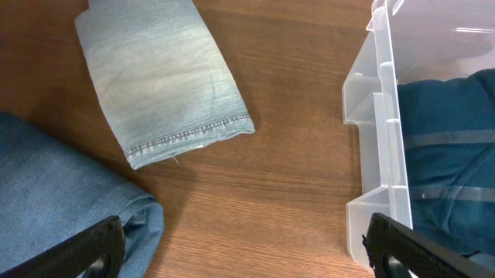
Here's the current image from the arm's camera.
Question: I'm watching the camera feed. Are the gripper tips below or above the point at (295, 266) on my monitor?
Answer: Above.

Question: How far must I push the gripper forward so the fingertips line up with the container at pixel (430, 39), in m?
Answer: 0.229

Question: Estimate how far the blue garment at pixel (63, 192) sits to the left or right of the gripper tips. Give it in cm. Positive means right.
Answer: -18.4

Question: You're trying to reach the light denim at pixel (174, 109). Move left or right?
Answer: left

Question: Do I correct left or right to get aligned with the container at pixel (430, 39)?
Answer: right

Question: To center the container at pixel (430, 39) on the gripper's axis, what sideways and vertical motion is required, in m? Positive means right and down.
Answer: 0.204, -0.051

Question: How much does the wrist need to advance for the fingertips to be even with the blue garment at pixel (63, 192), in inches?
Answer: 5.0

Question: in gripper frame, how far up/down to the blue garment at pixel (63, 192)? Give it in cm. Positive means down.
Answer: 8.4

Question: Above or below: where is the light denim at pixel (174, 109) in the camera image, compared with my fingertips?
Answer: Above.

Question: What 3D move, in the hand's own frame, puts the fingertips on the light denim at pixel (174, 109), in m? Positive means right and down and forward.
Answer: -0.086, 0.025, 0.208

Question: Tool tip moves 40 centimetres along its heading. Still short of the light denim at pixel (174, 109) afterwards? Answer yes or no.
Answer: No.

